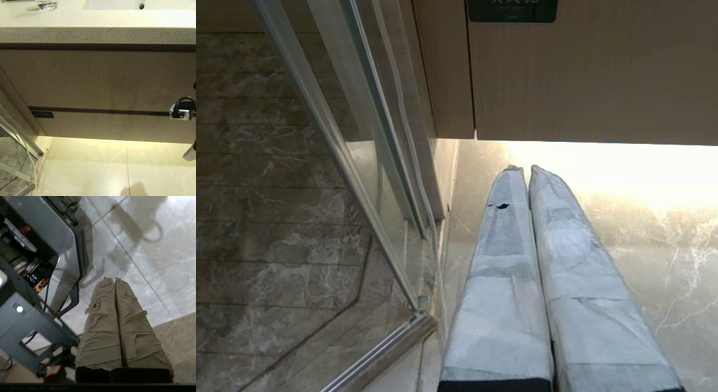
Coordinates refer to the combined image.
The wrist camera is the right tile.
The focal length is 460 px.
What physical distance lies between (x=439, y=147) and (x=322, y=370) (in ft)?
1.243

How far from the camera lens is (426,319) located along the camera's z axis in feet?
2.325

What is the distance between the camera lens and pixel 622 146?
92.7 cm

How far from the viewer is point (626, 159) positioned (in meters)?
0.913

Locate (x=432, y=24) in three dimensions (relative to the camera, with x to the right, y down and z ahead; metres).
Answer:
(-0.027, -0.197, 0.535)

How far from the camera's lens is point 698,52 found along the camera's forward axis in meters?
0.530

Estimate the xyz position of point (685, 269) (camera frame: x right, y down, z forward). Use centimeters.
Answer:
(40.1, 13.0, 77.9)

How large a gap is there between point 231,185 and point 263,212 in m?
0.103

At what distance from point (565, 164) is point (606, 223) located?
153mm

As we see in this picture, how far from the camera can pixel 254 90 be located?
1056 millimetres

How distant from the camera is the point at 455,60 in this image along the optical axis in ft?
1.890

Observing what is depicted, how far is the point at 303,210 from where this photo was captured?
86.5 centimetres

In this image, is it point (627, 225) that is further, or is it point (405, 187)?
point (627, 225)

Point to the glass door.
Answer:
(344, 156)

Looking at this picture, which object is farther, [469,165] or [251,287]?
[469,165]

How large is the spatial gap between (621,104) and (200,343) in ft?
2.364

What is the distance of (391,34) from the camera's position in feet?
1.570

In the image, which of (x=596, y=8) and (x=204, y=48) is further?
(x=204, y=48)
